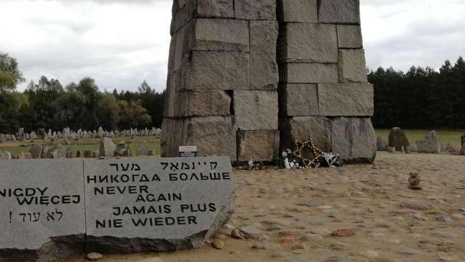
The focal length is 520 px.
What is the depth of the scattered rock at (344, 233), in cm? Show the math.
Opposite edges: (330, 233), (355, 233)
Actual span ≈ 21.5 cm
Span in pixels = 355 − 330 = 25 px
Depth = focal length × actual span / span in pixels = 520 × 21.5 / 25 = 447.2 cm
